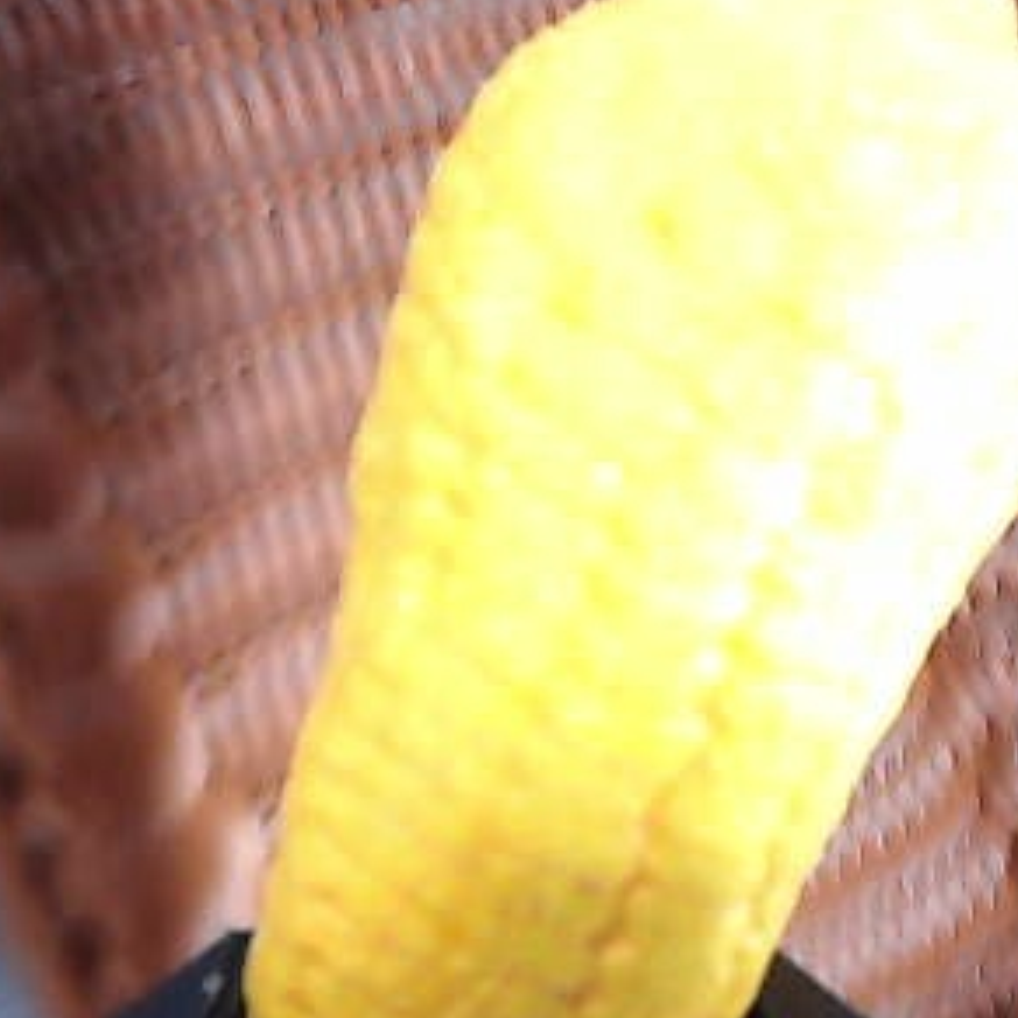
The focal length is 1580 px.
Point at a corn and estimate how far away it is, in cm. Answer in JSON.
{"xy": [739, 341], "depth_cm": 8.3}
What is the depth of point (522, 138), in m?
0.086
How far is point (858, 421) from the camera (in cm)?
8.4
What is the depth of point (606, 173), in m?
0.084
